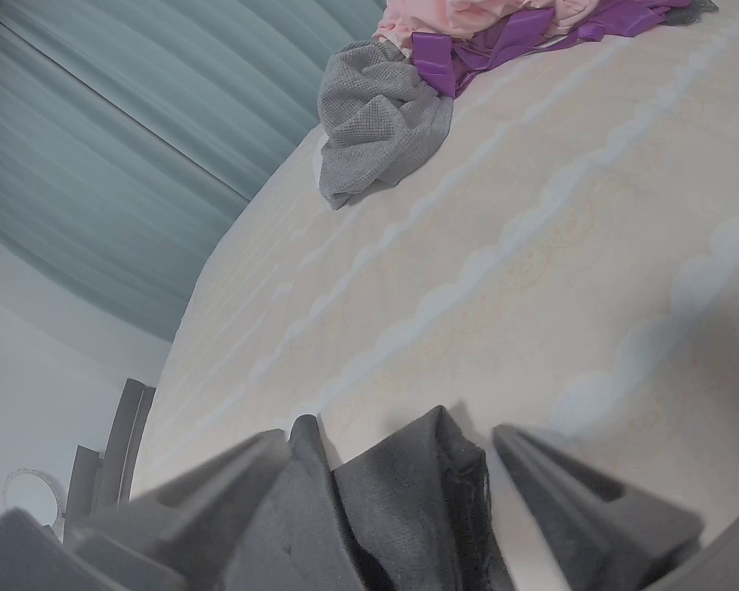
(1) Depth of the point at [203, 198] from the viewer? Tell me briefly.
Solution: It's 136.1cm away.
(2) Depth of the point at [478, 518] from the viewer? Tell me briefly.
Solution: It's 7.2cm away.
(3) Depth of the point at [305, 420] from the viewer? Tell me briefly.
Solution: It's 15.4cm away.
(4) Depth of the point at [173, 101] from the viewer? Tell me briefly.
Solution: It's 98.0cm away.
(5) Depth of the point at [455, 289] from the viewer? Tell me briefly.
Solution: It's 13.2cm away.
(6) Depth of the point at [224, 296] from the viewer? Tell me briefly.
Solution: It's 51.7cm away.
